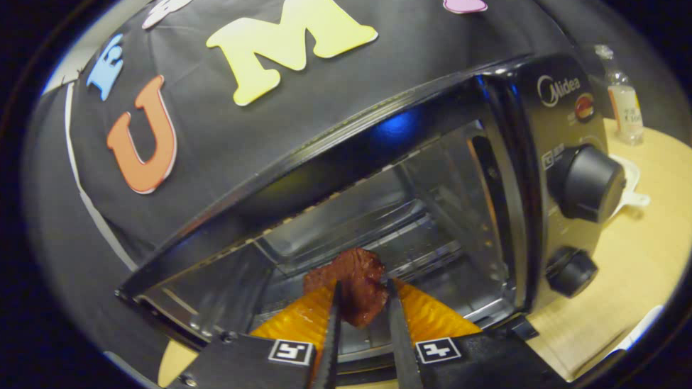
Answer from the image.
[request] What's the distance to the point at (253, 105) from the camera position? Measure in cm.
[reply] around 42.5 cm
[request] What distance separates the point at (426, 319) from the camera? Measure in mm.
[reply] around 84 mm
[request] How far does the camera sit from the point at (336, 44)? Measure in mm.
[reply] around 390 mm
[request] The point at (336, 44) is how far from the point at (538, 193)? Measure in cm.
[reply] around 50.6 cm
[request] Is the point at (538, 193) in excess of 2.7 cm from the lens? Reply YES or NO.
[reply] YES
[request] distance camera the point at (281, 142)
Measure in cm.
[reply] around 44.7 cm
